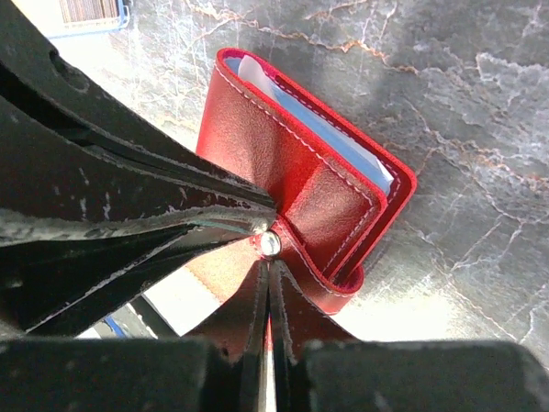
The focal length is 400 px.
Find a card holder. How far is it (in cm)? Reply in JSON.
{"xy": [339, 183], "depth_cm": 11.7}
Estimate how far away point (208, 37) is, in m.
0.15
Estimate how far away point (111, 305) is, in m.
0.11
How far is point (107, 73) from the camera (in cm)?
20.3
